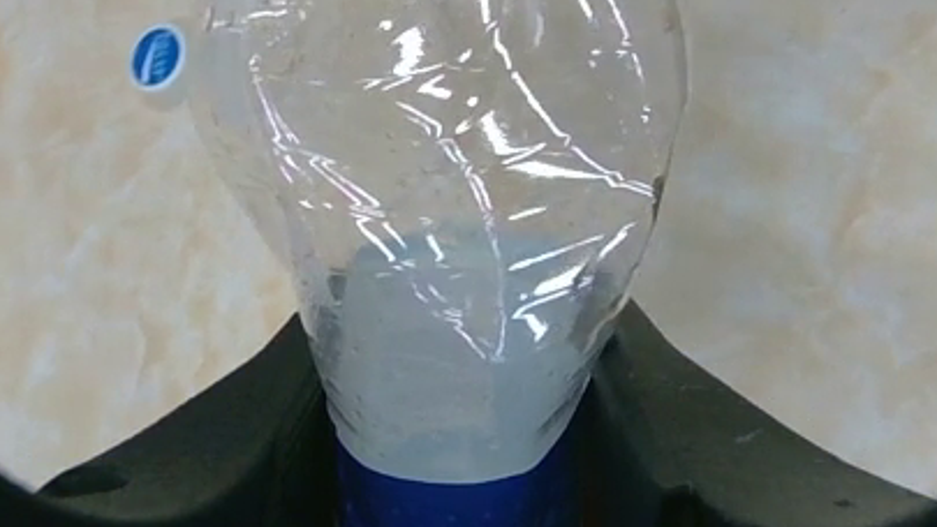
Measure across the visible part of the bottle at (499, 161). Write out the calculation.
Physical size ≈ 4.3 cm
Edge pixels: (218, 161), (667, 161)
Apparent size = 667 - 218 = 449 px
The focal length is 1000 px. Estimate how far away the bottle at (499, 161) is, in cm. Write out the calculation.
Distance from the camera = focal length × physical size / apparent size = 1000 × 4.3 / 449 = 9.6 cm
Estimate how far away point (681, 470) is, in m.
0.080
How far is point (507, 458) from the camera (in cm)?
9.5
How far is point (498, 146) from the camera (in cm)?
8.9
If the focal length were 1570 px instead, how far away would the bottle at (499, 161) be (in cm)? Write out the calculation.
Distance from the camera = focal length × physical size / apparent size = 1570 × 4.3 / 449 = 15.0 cm
